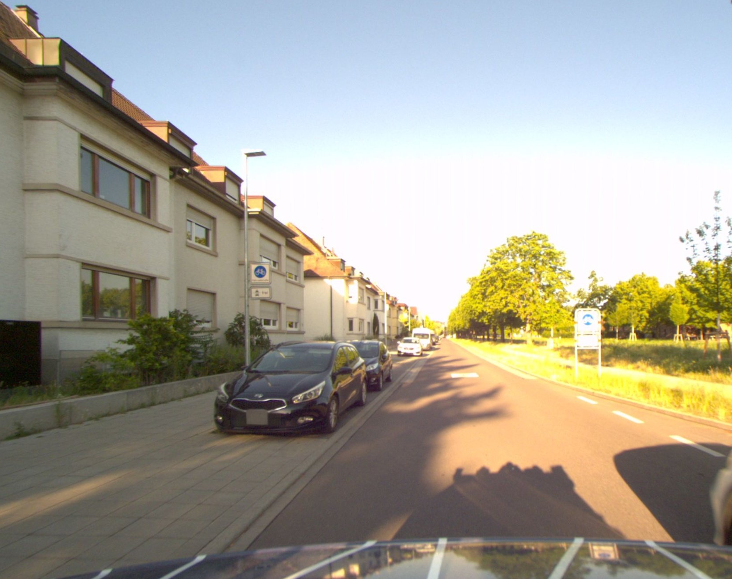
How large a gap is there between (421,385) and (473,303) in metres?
48.3

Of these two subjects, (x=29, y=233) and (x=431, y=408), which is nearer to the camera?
(x=431, y=408)

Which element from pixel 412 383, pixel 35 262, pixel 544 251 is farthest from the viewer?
pixel 544 251

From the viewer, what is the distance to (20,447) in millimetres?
6665

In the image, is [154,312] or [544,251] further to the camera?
[544,251]

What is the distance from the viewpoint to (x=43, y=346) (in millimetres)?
10197

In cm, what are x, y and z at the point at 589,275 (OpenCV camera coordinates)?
(1398, -92, 2307)

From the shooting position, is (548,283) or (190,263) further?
(548,283)

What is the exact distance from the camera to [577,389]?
947 cm

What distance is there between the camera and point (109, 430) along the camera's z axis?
24.9 ft

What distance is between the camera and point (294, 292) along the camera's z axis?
84.9ft

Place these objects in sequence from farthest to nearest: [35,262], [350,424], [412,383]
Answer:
1. [412,383]
2. [35,262]
3. [350,424]

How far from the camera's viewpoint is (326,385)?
6.67 m

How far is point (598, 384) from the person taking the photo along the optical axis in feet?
32.4

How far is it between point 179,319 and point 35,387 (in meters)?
5.36

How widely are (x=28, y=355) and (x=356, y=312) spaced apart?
3015cm

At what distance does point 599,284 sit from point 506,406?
58.8ft

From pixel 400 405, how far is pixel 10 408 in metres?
6.98

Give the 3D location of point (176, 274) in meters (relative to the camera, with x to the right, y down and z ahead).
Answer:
(-6.18, -0.38, 15.41)

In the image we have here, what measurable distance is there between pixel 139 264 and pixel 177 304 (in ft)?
9.26

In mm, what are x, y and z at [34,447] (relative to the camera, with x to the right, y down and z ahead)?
(-4652, 2344, 6636)

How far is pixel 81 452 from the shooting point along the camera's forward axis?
6229 millimetres

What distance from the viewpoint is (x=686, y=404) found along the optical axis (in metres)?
6.40
